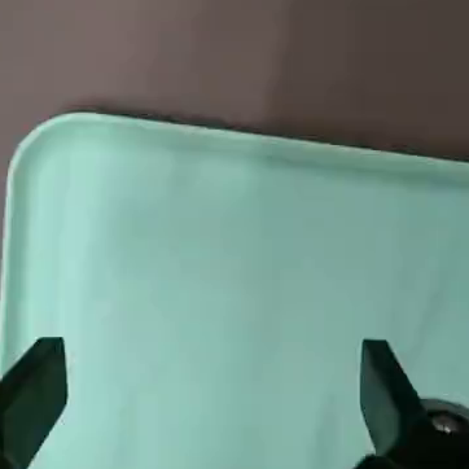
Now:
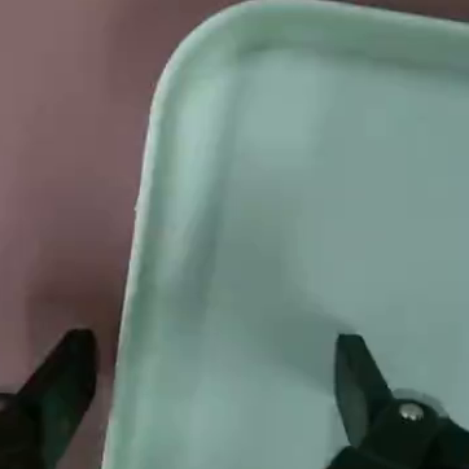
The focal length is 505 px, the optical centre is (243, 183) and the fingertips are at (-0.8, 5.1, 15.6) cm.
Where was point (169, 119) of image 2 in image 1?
[22, 183]
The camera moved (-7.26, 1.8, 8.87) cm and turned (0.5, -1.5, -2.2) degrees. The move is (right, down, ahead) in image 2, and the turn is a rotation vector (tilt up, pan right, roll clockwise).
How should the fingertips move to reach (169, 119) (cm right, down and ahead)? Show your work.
In image 1: (22, 183)
Lens distortion: small
Without the rotation = (22, 183) rotated by (-0.5, 1.5, 2.2) degrees = (38, 179)
Shift in x = 38 - 169 = -131 px
Pixels from centre = 38 - 243 = -205 px
Depth = (focal length * move right - pixels from centre * move ahead) / shift = (505 * (-7.26) - (-205) * 8.87) / (-131) = (-3666.3 - (-1818.35)) / (-131) = -1847.95 / (-131) = 14.1 cm
Right of the camera = (x - centre x) * depth / focal length = (169 - 243) * 14.1 / 505 = -2.1 cm
Down from the camera = (y - centre y) * depth / focal length = (119 - 183) * 14.1 / 505 = -1.8 cm
From the fingertips = (right, down, depth) - fingertips = (-2.1, -1.8, 14.1) - (-0.8, 5.1, 15.6) = (-1.3, -6.9, -1.5) cm
Between the fingers? no
